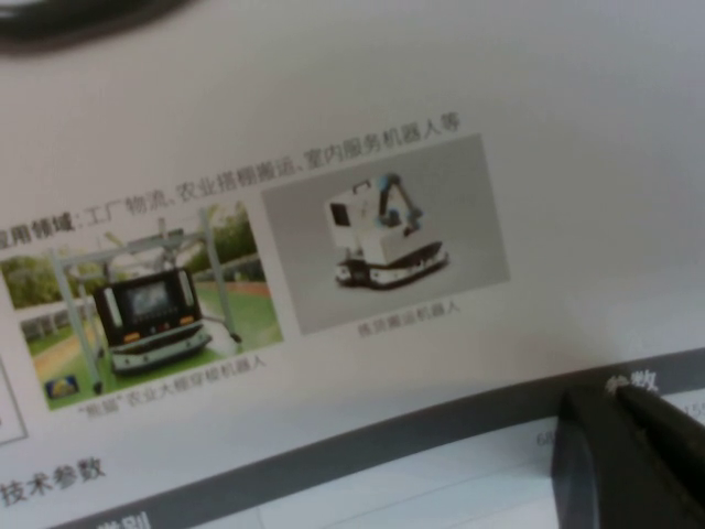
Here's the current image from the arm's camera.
<question>Would you say the point at (412, 42) sits under 300mm away from the camera? True or false?</question>
<answer>true</answer>
<question>Is the point at (110, 68) more than 200mm from where the picture was taken? True or false?</question>
<answer>false</answer>
<question>how far away is the point at (414, 259) from the camera in this shot
Answer in millimeters. Reply in plain English.</question>
<answer>Approximately 108mm.</answer>
<question>Need depth of the point at (210, 384) from the camera. Answer in millimeters. Reply in plain English.</question>
<answer>I'd estimate 107mm.</answer>
<question>How far is the point at (228, 504) from the point at (422, 439) in millimeters? Reply in plain English.</question>
<answer>I get 34mm.</answer>
<question>I want to know how far the point at (171, 41) is from the camera. Answer in millimeters. Reply in plain English.</question>
<answer>Roughly 102mm from the viewpoint.</answer>
<question>Say the depth of the point at (422, 439). Answer in millimeters. Reply in plain English.</question>
<answer>About 113mm.</answer>
<question>The point at (228, 504) is how far from the camera in millimeters? Reply in plain English.</question>
<answer>Roughly 111mm from the viewpoint.</answer>
